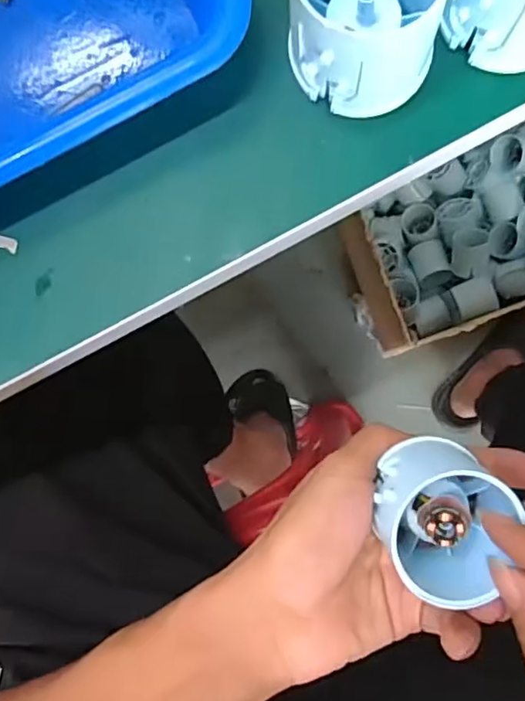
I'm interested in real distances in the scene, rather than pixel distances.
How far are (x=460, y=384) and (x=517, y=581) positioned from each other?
2.416 feet

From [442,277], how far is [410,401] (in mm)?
215

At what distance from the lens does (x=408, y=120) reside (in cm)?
22.0

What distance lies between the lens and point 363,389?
95.1 centimetres

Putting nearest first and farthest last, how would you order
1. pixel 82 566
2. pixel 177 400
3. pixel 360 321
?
pixel 82 566, pixel 177 400, pixel 360 321

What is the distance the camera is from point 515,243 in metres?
0.78

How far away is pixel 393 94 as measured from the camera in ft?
0.71

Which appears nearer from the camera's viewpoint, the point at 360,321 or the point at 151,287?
the point at 151,287

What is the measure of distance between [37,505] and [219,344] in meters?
0.58

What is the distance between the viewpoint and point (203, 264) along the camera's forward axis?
0.742 feet

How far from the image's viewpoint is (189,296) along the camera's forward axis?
0.23 metres

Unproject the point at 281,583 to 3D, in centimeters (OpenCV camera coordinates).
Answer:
(0.8, 8.9, 22.3)

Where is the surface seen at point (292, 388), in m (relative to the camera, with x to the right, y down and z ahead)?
(0.051, 0.062, 0.955)

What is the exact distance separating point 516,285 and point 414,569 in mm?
626

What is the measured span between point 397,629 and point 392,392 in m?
0.72

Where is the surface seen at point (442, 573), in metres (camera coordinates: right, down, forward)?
(0.076, 0.095, 0.240)

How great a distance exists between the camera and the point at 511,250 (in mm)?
789

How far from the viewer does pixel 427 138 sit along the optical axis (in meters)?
0.22

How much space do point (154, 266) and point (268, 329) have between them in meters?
0.73

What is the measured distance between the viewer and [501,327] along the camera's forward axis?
896mm

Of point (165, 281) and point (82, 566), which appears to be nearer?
point (165, 281)

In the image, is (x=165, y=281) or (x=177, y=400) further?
(x=177, y=400)

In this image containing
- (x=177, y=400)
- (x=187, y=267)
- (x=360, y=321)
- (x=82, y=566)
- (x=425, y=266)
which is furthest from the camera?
(x=360, y=321)
